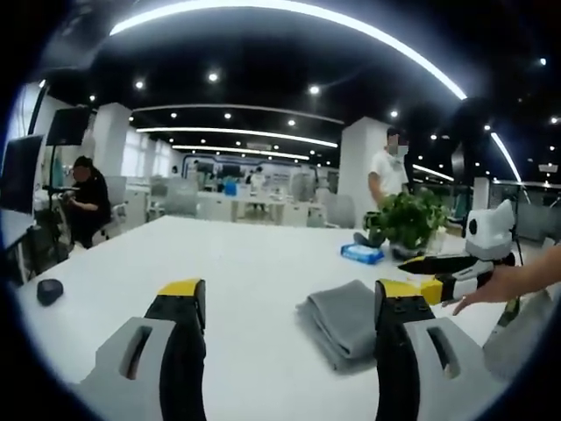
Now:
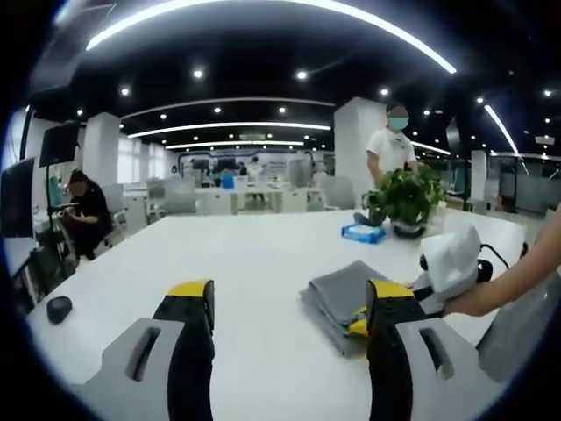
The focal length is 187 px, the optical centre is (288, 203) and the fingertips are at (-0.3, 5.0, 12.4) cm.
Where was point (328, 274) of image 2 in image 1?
[326, 290]
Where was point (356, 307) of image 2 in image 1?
[351, 327]
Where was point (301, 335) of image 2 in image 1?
[295, 347]
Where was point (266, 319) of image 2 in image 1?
[261, 329]
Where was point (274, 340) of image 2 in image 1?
[269, 350]
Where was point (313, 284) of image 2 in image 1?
[311, 299]
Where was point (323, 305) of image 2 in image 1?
[319, 320]
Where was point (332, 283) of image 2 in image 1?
[330, 300]
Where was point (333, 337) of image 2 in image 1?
[328, 351]
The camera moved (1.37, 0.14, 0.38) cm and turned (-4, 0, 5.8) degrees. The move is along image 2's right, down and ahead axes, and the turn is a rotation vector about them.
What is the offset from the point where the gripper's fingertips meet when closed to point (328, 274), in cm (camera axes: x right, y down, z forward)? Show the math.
Same point in image 1: (326, 290)
Lens distortion: small
Corrected for the turn = (326, 290) rotated by (4, 0, -5.8) degrees = (333, 271)
Parallax in x = 333 - 328 = 5 px, too small to triangulate
Depth by eye ≈ 33.9 cm
Right of the camera ≈ 7.9 cm
Down from the camera ≈ 14.0 cm
Offset = (right, down, depth) - fingertips = (7.9, 14.0, 33.9) - (-0.3, 5.0, 12.4) = (8.2, 9.0, 21.5) cm
Would closing now pinch that exact spot? no
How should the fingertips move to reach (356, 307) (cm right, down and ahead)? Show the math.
Same point in image 1: (351, 327)
Lens distortion: too large to triangulate
Depth by eye ≈ 26.3 cm
Right of the camera ≈ 11.5 cm
Down from the camera ≈ 17.5 cm
Offset = (right, down, depth) - fingertips = (11.5, 17.5, 26.3) - (-0.3, 5.0, 12.4) = (11.8, 12.5, 13.9) cm
Would closing now pinch that exact spot? no
